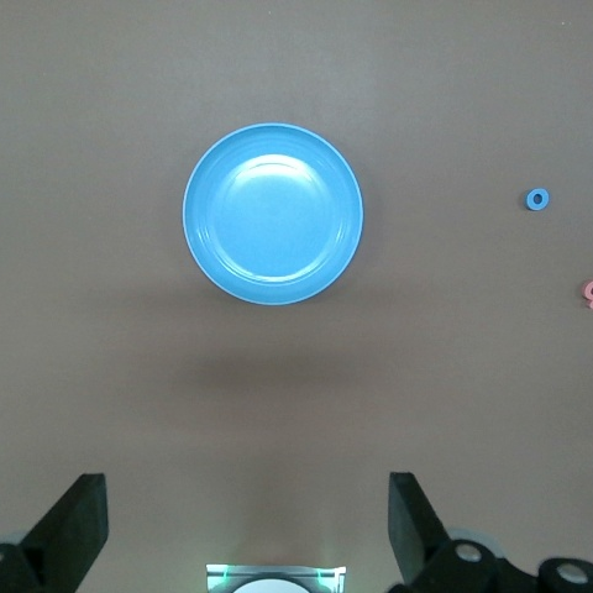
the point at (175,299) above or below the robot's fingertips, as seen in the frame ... above
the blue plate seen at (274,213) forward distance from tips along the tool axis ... 393 millimeters
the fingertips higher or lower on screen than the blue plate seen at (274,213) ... lower
